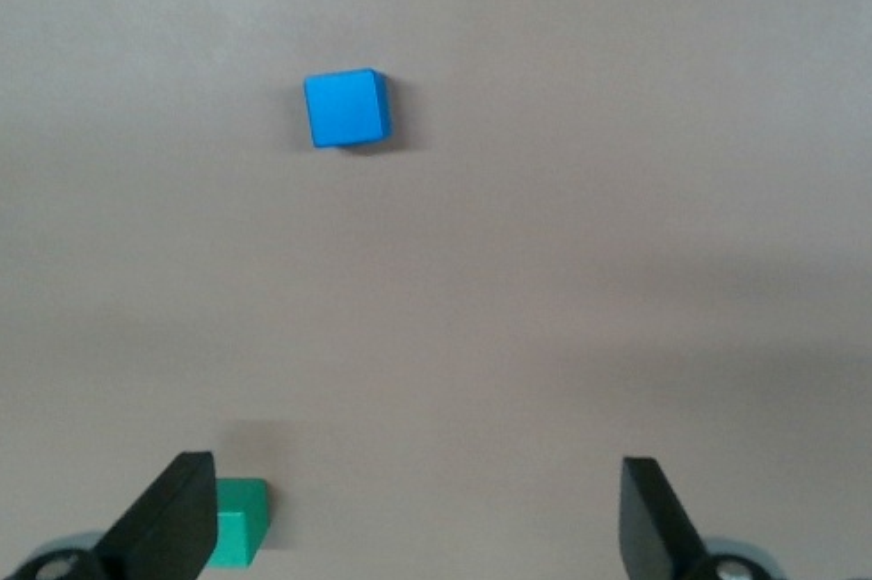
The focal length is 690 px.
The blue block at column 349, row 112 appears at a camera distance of 0.47 m.
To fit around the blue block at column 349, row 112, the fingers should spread 0.05 m.
